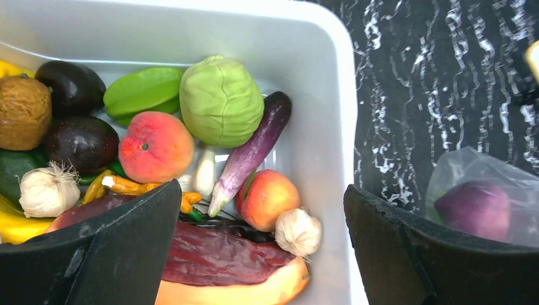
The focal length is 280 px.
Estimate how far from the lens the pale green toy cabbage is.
approx. 10.3 in
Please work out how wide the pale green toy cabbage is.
approx. 3.3 in
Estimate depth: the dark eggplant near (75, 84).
approx. 10.8 in
